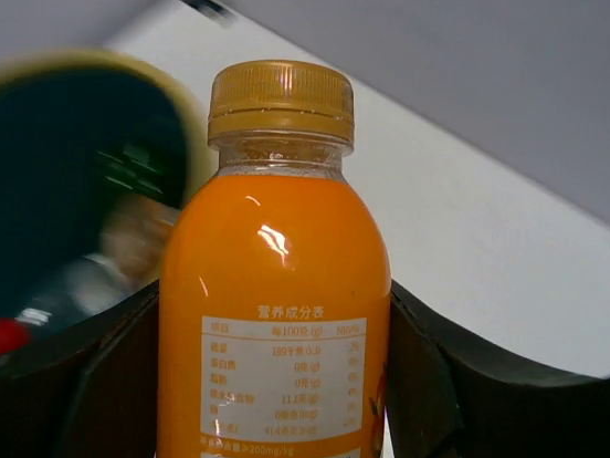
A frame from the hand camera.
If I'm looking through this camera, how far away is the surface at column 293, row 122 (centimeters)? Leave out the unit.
10.1
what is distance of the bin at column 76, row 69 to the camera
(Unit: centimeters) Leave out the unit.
31.5
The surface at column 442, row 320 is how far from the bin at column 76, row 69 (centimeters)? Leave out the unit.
32.4
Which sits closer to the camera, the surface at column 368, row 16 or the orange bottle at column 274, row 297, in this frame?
orange bottle at column 274, row 297
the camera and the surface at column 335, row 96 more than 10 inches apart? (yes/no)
no
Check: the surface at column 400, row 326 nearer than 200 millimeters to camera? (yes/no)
yes
